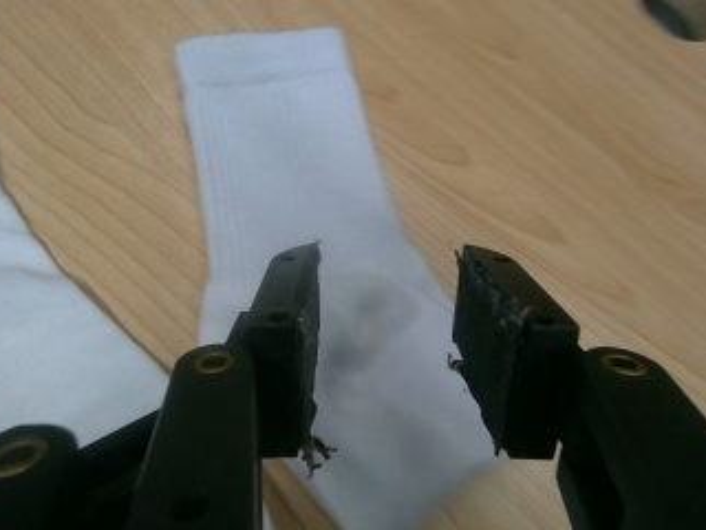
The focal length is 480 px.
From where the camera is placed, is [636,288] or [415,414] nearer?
[415,414]

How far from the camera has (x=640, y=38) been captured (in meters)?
0.244

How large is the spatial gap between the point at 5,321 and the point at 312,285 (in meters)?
0.119

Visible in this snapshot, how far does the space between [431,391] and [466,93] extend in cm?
13.0

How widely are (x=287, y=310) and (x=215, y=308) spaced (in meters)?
0.095

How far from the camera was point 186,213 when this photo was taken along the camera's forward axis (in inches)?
6.83

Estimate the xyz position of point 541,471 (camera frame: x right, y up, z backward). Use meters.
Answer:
(0.065, -0.071, -0.167)

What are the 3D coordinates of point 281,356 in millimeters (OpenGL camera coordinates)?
(-11, -14, -75)

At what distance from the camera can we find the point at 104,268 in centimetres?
16.2

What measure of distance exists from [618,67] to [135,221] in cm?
23.2

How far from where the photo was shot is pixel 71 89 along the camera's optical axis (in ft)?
0.594

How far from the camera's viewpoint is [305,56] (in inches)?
8.00

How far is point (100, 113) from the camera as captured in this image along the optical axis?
18.0cm

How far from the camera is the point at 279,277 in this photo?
0.091 meters

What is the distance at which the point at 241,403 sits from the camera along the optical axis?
62 millimetres

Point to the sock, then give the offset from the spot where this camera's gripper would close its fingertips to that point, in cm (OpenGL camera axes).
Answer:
[294, 188], offset (-2.8, 3.6, -7.1)

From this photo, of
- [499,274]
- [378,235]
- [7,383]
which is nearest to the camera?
[499,274]
